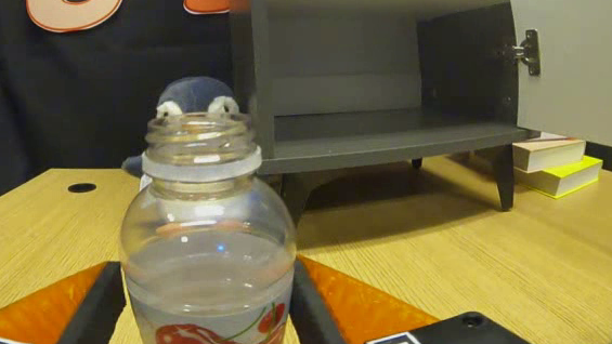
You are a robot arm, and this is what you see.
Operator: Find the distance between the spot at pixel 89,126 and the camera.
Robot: 67.9cm
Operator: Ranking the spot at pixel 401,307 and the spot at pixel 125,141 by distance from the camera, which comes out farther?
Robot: The spot at pixel 125,141
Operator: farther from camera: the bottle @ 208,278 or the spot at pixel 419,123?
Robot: The spot at pixel 419,123
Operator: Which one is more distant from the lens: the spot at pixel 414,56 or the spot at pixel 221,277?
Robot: The spot at pixel 414,56
